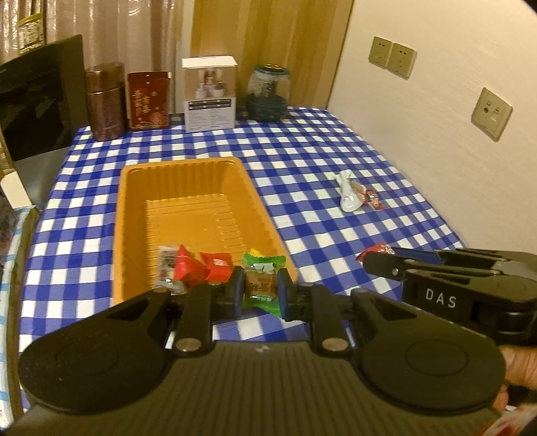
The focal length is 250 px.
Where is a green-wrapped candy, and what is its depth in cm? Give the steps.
Pixel: (262, 282)
Edge pixels: (259, 308), (264, 255)
Apparent size = √((264 - 259)² + (308 - 255)²) = 53 px
Real size ≈ 3.2 cm
Distance from the camera = focal length · real size / apparent size = 250 · 3.2 / 53 = 15.1 cm
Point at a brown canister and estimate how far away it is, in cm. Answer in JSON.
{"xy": [105, 101], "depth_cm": 48.1}
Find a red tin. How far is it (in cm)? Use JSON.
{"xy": [148, 100], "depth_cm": 54.0}
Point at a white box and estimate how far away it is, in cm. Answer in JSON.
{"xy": [210, 96], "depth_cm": 56.5}
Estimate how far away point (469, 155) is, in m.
0.405
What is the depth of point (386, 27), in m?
0.510
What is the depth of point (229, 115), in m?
0.621
